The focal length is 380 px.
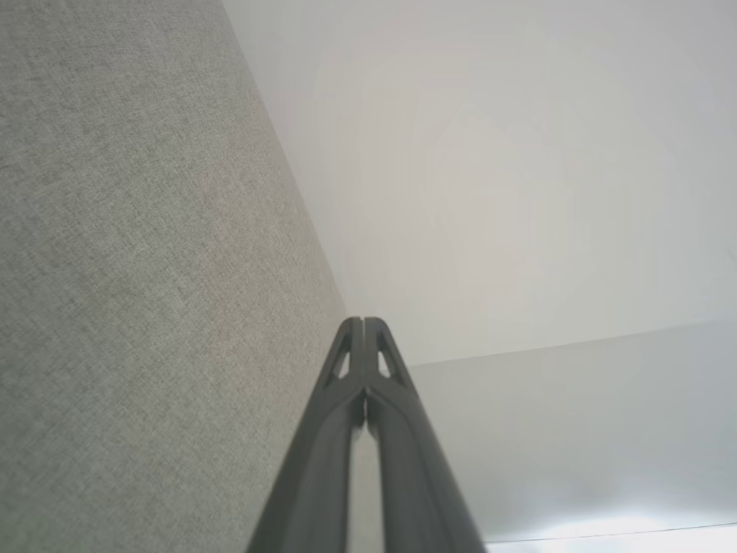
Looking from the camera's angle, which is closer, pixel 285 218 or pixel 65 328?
pixel 65 328

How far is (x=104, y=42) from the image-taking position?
17.7 centimetres

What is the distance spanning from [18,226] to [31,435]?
0.237 feet

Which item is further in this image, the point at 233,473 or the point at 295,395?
the point at 295,395

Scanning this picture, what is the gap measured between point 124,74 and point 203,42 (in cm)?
10.7

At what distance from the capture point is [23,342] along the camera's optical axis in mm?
125

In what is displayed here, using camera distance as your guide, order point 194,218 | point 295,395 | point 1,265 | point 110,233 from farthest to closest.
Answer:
point 295,395 → point 194,218 → point 110,233 → point 1,265

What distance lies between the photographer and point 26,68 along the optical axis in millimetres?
138

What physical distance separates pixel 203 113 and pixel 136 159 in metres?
0.08

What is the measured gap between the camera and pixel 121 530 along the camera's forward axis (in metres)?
0.15

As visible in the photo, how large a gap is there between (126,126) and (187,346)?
114mm

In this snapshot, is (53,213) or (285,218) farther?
(285,218)

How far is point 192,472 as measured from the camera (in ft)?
0.60

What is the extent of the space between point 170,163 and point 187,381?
0.387ft

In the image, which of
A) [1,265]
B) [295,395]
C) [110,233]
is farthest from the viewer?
[295,395]

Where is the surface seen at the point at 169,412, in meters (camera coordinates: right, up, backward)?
(-0.093, -0.063, -0.175)

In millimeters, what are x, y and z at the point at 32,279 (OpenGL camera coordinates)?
(-119, -1, -130)

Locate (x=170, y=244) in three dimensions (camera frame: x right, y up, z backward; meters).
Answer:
(-0.103, 0.017, -0.194)

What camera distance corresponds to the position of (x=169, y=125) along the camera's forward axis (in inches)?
8.27

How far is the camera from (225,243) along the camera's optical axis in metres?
0.24

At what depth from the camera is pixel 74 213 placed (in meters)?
0.15

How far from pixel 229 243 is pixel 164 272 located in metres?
0.06

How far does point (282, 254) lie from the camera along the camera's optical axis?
12.15 inches
